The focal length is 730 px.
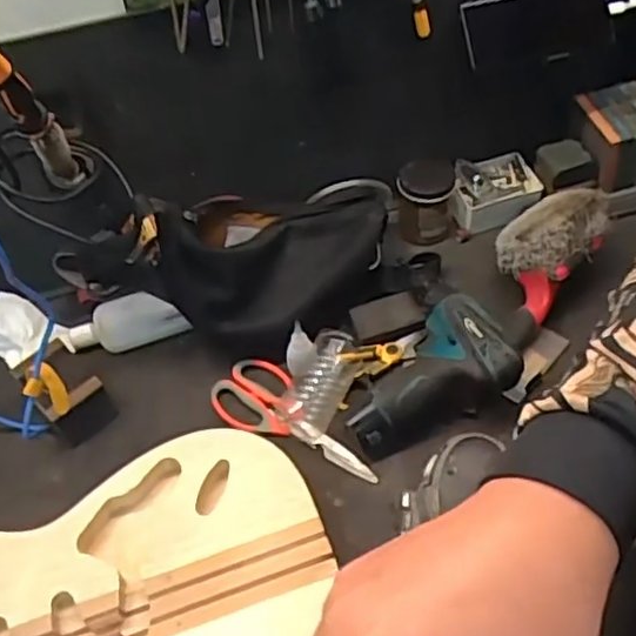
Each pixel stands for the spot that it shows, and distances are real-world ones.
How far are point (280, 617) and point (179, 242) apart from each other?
371 mm

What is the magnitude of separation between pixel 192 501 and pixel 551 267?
45.2 centimetres

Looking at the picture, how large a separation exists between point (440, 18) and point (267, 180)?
271 millimetres

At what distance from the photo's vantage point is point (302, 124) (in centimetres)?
83.8

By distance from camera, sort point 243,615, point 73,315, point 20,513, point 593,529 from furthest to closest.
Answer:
1. point 73,315
2. point 20,513
3. point 243,615
4. point 593,529

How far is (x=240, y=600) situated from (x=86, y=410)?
277 mm

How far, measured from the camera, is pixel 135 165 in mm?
831

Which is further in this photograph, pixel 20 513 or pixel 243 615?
pixel 20 513

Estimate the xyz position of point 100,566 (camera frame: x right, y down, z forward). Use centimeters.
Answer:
(-20.1, 22.9, 66.9)

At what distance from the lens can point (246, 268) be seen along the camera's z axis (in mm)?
768

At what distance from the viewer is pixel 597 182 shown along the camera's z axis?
88.1 cm

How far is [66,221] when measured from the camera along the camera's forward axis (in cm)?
80.2

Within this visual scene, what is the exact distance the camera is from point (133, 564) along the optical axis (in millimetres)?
674

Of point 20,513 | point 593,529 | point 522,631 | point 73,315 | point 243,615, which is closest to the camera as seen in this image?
point 522,631

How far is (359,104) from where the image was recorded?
0.831 meters

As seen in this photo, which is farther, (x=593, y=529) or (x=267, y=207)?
(x=267, y=207)

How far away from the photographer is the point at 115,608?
64.6 centimetres

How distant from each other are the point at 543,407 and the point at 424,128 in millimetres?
598

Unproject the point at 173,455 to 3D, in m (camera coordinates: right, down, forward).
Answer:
(-0.146, 0.139, 0.734)

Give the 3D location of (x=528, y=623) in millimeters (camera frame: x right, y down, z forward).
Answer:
(72, 104, 249)

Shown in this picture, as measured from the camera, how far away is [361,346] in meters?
0.817

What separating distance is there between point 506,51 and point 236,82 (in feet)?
0.973

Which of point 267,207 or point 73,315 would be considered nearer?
point 267,207
